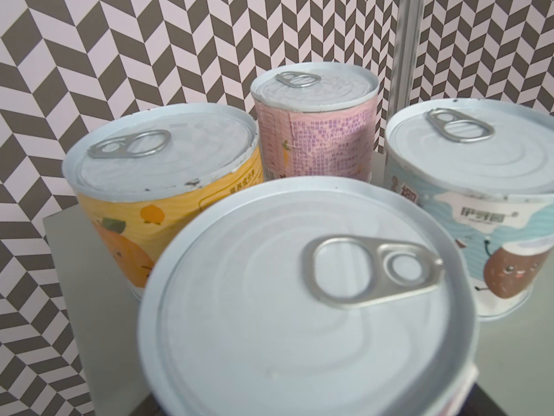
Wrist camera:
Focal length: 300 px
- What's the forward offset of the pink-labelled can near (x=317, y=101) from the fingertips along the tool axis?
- 10.2 cm.
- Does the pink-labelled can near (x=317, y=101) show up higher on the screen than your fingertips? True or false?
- True.
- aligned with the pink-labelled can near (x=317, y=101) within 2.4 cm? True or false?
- False.
